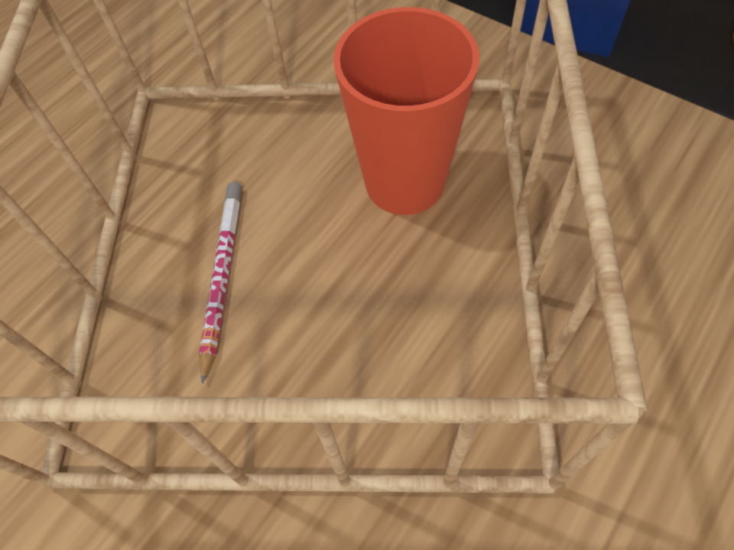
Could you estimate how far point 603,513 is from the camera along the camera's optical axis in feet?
0.925

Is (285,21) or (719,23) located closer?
(285,21)

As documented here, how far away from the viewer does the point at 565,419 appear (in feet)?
0.599

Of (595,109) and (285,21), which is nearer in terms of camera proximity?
(595,109)

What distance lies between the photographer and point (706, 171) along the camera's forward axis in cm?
36.8

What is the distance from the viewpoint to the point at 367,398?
188mm

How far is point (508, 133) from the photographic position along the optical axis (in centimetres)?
37.8

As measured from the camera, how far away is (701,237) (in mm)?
347

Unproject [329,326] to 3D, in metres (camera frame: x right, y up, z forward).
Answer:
(-0.020, -0.027, 0.332)

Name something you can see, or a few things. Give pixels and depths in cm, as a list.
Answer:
- pencil (219, 279): 33.9 cm

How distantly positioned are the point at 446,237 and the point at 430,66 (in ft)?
0.300

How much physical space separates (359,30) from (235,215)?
0.404ft

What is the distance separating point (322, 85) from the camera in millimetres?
403

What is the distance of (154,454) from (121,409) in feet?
0.419

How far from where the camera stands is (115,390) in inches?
12.62

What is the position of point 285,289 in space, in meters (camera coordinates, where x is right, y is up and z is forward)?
(-0.044, -0.008, 0.343)

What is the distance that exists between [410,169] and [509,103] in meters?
0.108

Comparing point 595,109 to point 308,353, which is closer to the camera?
point 308,353
